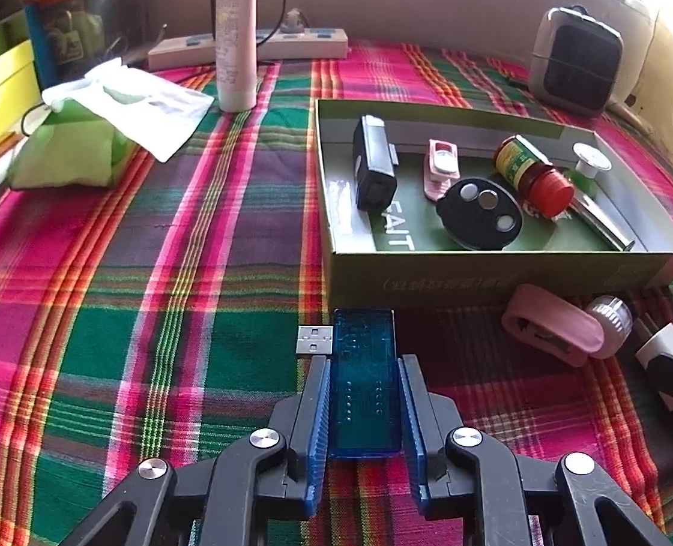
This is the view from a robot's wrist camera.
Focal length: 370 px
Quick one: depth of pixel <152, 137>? 21.3 cm
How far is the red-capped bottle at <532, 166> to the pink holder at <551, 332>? 12.1 cm
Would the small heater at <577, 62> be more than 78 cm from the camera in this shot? no
